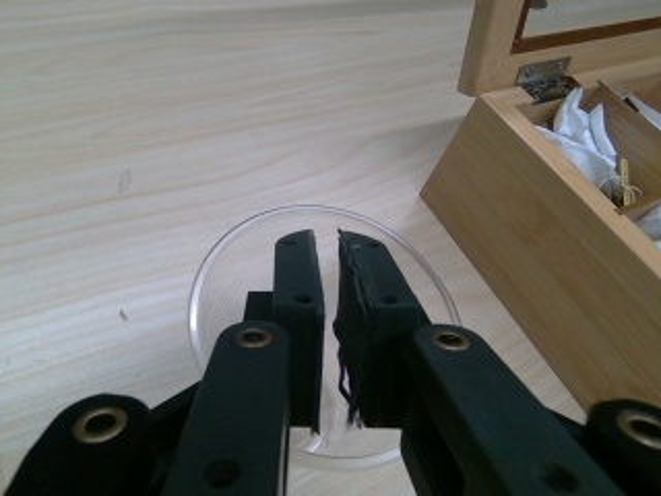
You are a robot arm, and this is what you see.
Input: Is it the case that the point at <110, 38> is closer to the camera than the point at <405, 244>? True or false?
Output: false
Input: How much is the distance from the point at <405, 244> to the point at <248, 174>?
Output: I get 0.099 meters.
Input: Estimate the distance from the camera to the point at <248, 174>.
Output: Estimated at 0.261 meters.
Input: Relative to the camera, is the point at <242, 34> nearer than the point at <63, 346>? True or false?
Output: false
Input: Less than 0.12 meters from the camera: is that where the point at <416, 228> is? True or false?
Output: false
